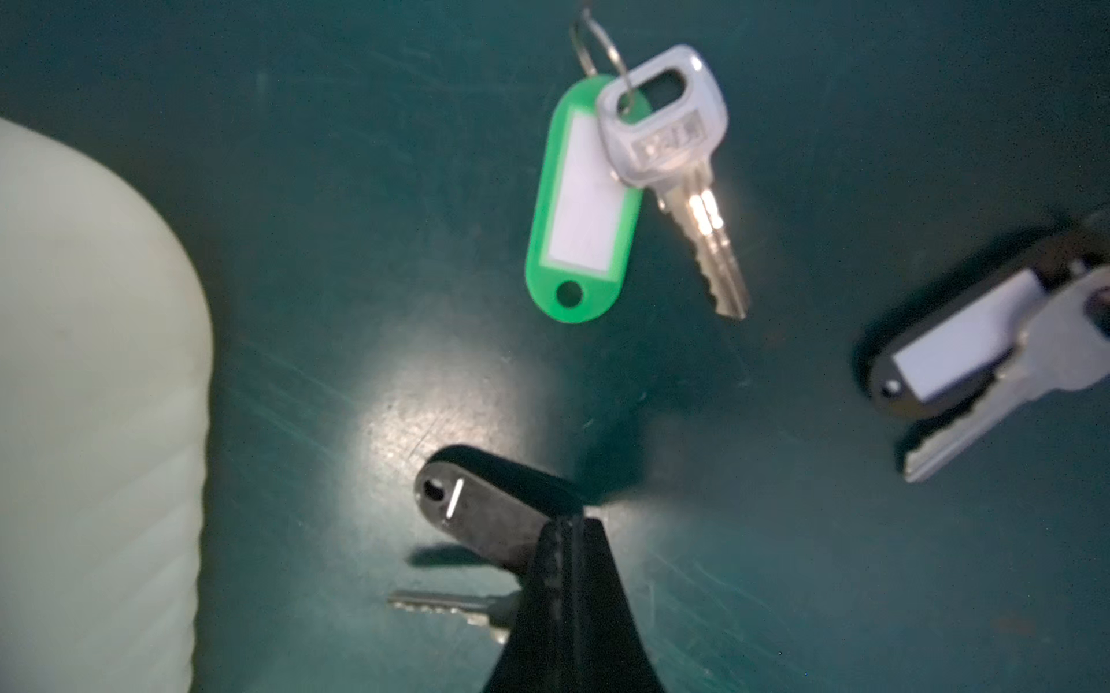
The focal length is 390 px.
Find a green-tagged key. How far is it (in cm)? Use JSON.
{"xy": [576, 209], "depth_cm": 8.5}
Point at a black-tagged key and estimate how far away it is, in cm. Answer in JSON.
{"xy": [480, 510], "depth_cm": 9.8}
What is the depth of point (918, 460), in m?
0.091
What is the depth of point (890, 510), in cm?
9.6
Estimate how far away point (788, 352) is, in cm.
9.0
